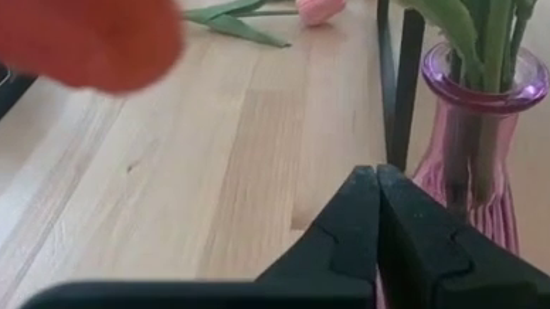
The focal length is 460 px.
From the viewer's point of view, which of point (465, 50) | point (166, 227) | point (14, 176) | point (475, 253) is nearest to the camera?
point (475, 253)

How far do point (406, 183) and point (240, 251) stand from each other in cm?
17.6

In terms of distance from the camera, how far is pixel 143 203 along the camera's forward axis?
28.7 centimetres

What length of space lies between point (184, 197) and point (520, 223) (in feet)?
0.640

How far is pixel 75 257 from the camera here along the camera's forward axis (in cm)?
26.4

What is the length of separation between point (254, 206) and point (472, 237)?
0.694 feet

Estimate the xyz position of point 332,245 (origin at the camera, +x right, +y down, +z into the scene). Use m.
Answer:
(0.009, 0.013, 0.068)

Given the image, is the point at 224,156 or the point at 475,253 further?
the point at 224,156

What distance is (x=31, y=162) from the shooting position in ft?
1.068

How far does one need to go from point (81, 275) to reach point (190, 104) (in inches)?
5.63

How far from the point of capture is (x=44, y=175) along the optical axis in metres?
0.315

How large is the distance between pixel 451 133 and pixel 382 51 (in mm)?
263

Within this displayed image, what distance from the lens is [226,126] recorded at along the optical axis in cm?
32.8

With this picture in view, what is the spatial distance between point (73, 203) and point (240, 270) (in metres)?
0.117

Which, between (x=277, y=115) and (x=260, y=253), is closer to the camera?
(x=260, y=253)

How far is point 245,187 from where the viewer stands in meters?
0.287

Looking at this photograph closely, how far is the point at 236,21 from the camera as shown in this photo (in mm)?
426

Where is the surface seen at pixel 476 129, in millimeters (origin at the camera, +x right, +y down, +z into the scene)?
(55, -7, 119)

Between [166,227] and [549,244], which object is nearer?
[549,244]

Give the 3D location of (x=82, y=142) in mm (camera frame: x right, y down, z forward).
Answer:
(-131, -9, 333)

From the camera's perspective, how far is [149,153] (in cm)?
31.7

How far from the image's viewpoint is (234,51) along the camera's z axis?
0.398 metres

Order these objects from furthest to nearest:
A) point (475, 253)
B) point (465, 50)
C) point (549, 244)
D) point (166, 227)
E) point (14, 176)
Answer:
1. point (14, 176)
2. point (166, 227)
3. point (549, 244)
4. point (465, 50)
5. point (475, 253)
